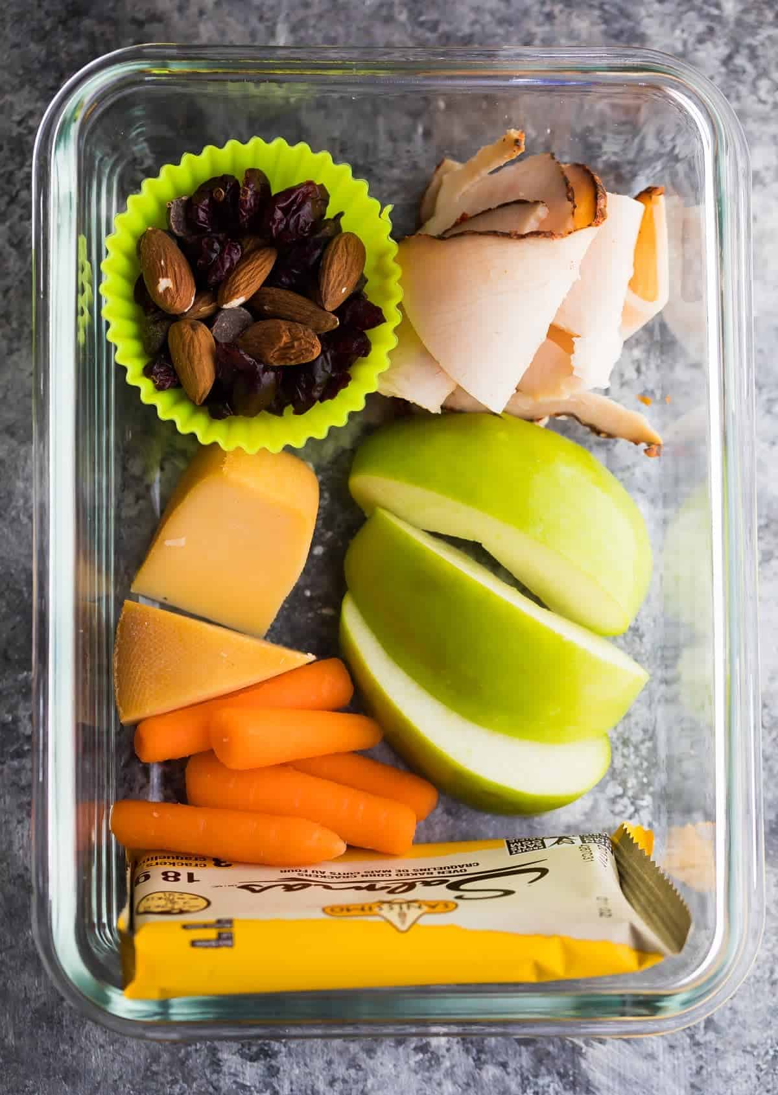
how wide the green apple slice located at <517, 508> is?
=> In reality, the green apple slice located at <517, 508> is 3.1 cm wide.
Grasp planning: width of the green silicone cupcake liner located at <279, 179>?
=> To grasp the green silicone cupcake liner located at <279, 179>, the gripper must open about 6.8 cm.
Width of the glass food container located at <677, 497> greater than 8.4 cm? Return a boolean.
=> True
